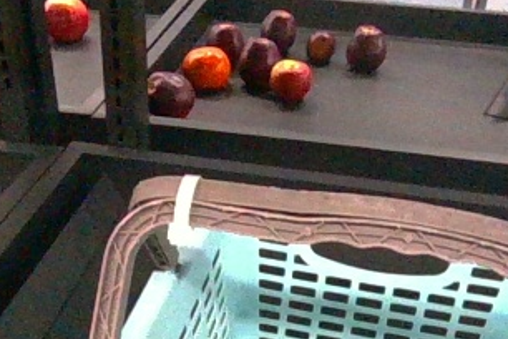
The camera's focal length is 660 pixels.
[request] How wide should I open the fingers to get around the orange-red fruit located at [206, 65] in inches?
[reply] 3.3
